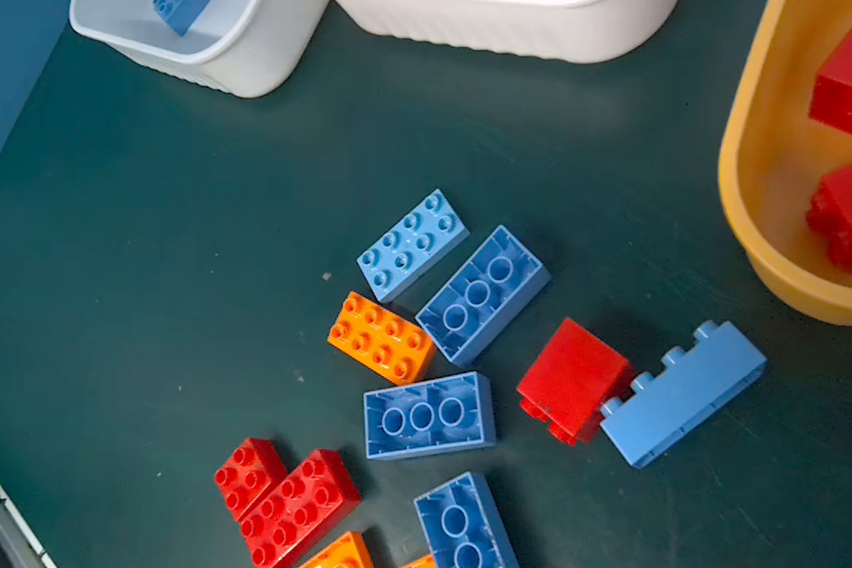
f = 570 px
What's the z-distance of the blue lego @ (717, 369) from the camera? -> 226 mm
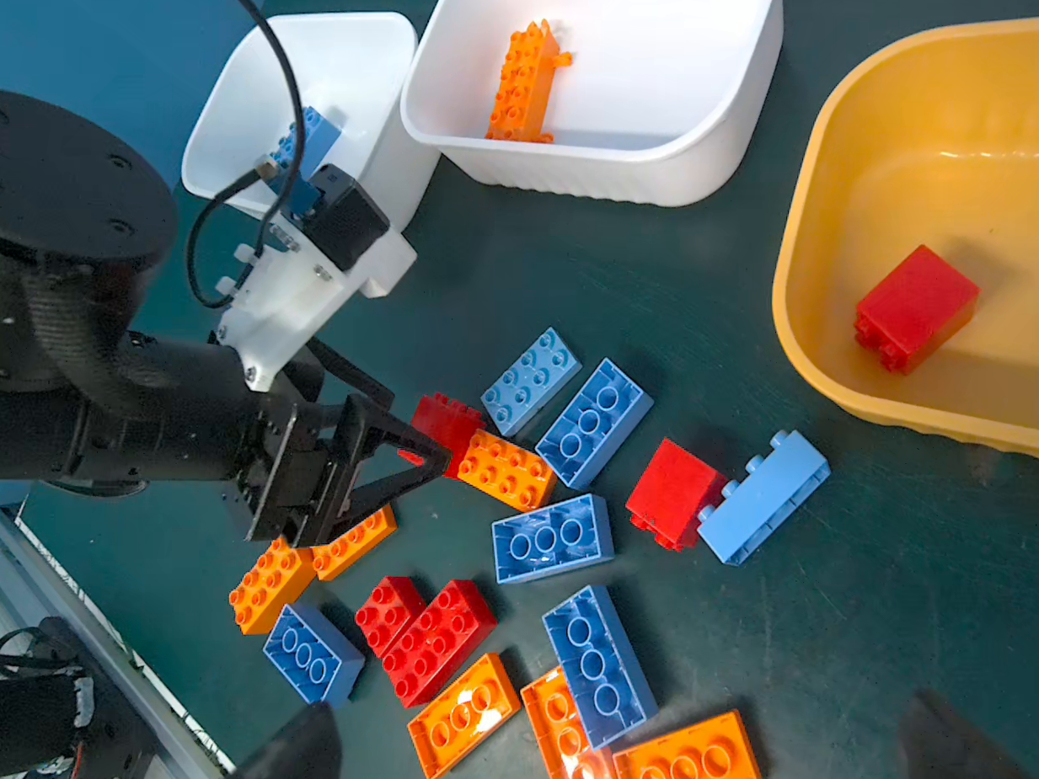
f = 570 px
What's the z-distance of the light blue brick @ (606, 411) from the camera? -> 321 mm
